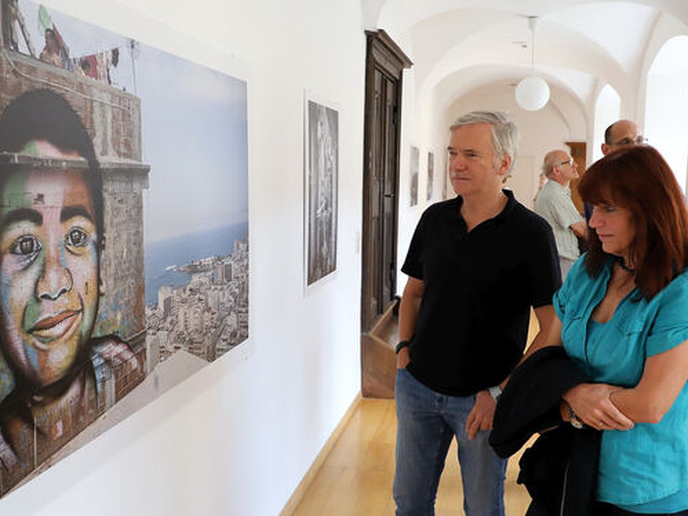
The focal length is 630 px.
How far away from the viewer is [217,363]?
2232mm

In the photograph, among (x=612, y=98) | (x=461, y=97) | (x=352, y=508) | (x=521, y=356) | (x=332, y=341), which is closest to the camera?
(x=521, y=356)

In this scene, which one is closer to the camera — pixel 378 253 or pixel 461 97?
pixel 378 253

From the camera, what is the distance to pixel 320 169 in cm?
350

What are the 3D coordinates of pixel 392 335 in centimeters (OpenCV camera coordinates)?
(43, 69, 560)

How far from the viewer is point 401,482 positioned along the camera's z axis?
2196mm

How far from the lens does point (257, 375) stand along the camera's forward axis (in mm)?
2669

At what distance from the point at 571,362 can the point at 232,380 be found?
52.1 inches

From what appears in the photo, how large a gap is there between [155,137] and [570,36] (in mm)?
7794

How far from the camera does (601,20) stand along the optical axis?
7.65 meters

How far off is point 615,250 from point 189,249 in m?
1.21

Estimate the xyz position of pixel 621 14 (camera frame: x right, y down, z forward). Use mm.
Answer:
(3329, -2924, 7438)

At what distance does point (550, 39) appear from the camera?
8.58m

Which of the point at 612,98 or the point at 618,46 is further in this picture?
the point at 612,98

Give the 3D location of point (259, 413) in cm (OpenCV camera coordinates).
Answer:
(-36, 67, 273)

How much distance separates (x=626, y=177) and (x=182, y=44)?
1.27m

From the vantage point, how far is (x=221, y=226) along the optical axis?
216 cm

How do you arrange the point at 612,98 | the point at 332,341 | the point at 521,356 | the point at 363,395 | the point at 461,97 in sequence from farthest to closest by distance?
the point at 461,97
the point at 612,98
the point at 363,395
the point at 332,341
the point at 521,356

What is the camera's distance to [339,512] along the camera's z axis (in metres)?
3.34

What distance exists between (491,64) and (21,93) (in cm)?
1117

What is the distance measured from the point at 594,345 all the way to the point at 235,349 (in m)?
1.33

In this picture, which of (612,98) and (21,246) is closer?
(21,246)

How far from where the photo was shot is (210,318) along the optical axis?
6.96 ft
